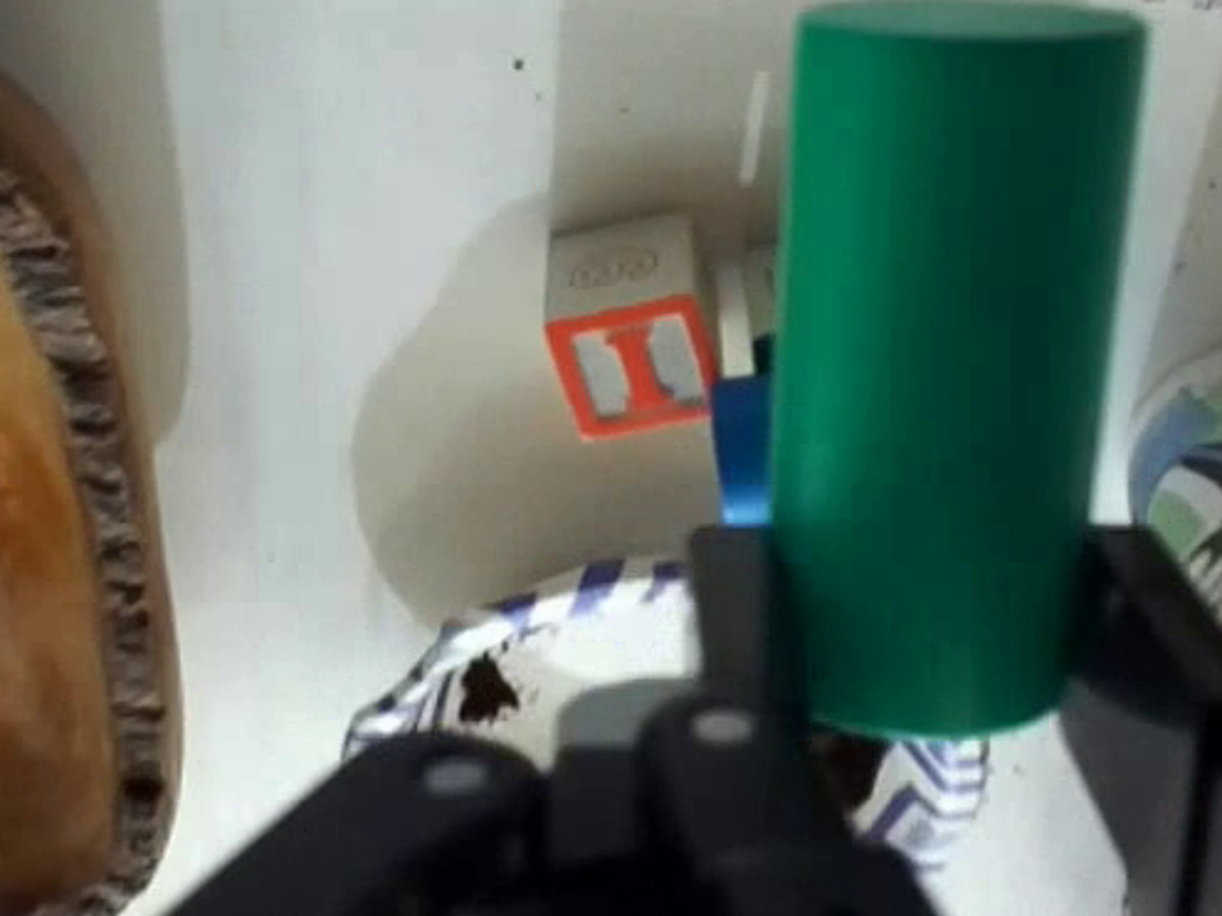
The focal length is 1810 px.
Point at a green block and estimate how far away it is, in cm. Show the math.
Pixel: (956, 292)
Opposite edges: (758, 343), (1103, 387)
Apparent span = √((1103 − 758)² + (387 − 343)²) = 348 px
True span ≈ 2.9 cm
Depth = focal length × true span / apparent span = 1810 × 2.9 / 348 = 15.1 cm
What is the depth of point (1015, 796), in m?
0.477
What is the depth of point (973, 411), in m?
0.147
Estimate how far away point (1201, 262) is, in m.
0.366
